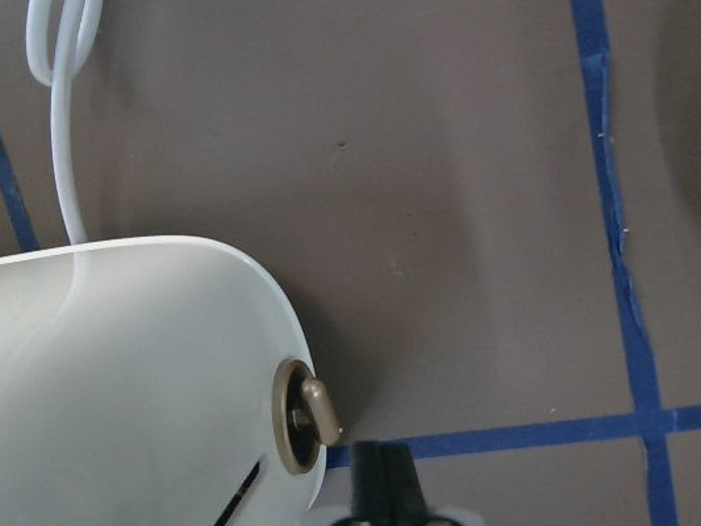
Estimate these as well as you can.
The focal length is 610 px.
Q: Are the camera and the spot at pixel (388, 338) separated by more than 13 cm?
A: Yes
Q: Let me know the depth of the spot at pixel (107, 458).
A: Roughly 13.3 cm
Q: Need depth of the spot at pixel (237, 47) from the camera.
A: Roughly 23.3 cm
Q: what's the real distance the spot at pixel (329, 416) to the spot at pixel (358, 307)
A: Roughly 5.1 cm
